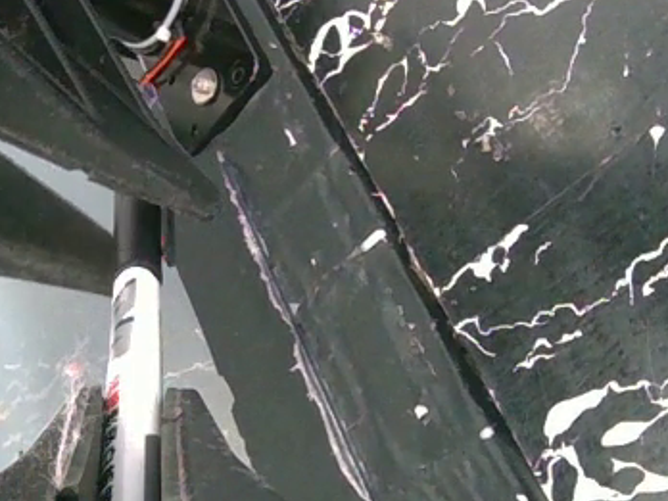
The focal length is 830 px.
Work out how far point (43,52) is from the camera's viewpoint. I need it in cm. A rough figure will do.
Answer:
17
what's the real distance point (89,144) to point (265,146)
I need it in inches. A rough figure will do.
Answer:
10
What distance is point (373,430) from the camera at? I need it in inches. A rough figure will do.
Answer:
14
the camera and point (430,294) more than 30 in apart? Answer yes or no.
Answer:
No
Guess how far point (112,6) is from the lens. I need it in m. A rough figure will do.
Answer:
0.44
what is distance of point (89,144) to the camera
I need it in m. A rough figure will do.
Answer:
0.16
